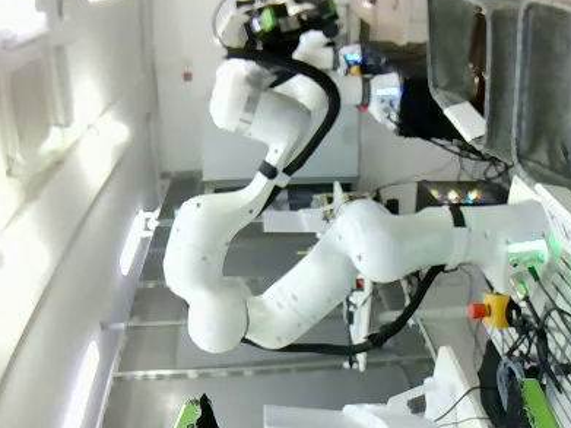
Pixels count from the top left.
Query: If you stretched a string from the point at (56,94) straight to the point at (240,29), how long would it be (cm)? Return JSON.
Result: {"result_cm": 288.3}
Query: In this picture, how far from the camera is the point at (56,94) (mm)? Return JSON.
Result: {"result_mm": 3281}
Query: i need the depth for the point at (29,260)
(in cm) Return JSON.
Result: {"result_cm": 287.7}
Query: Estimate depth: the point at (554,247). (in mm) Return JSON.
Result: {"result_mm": 891}
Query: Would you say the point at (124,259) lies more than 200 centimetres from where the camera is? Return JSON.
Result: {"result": true}
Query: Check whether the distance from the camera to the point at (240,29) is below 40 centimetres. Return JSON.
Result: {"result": false}
